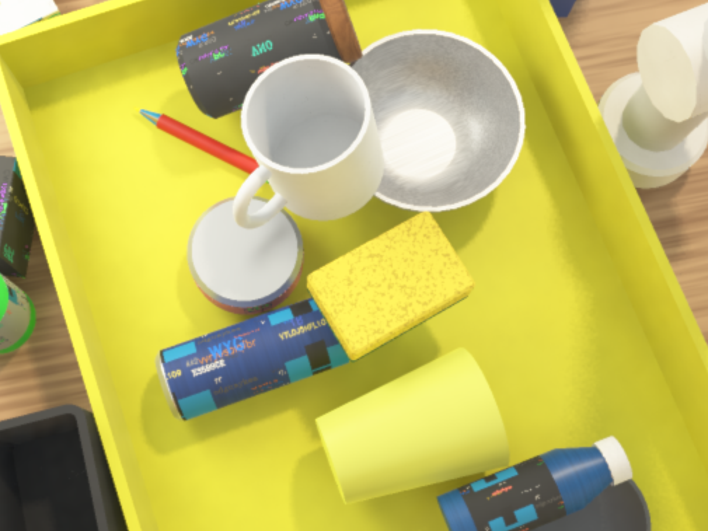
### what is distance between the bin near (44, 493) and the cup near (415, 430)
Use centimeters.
27.4

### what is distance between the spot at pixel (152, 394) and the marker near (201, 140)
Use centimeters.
19.7

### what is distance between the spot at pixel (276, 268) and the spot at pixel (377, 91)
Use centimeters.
16.7

